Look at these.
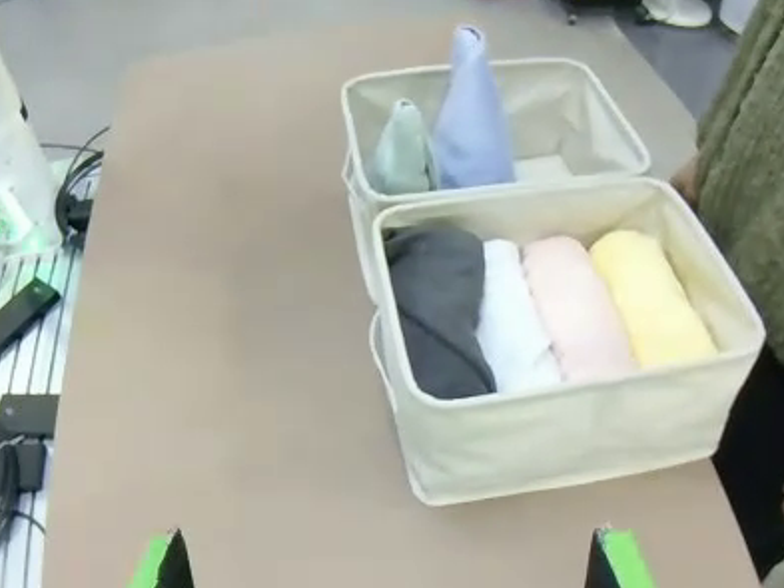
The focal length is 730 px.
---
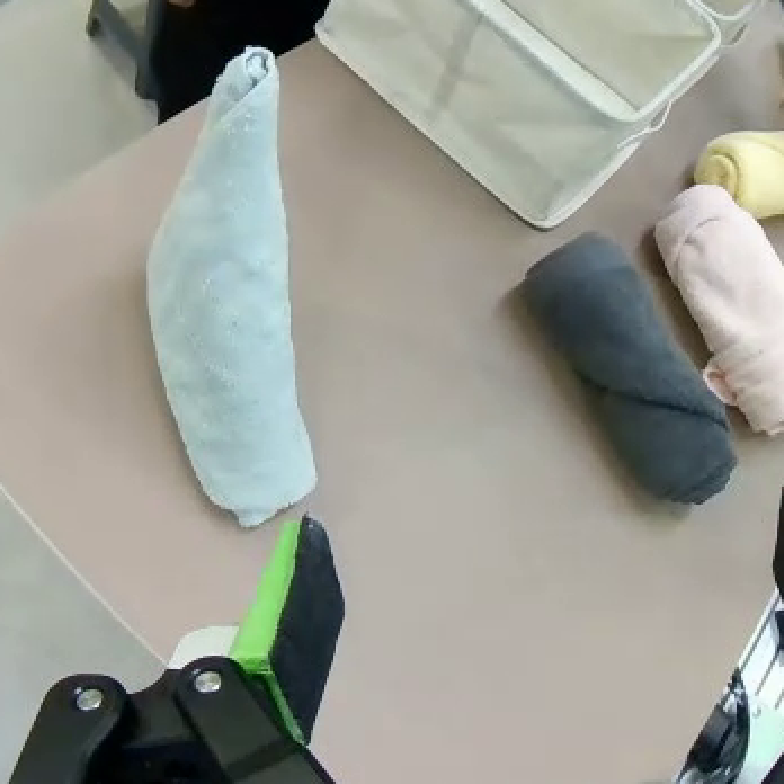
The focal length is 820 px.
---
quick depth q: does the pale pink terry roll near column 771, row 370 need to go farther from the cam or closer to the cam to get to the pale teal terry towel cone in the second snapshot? Closer
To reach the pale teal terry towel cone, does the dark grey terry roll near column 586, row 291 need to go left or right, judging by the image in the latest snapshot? Left
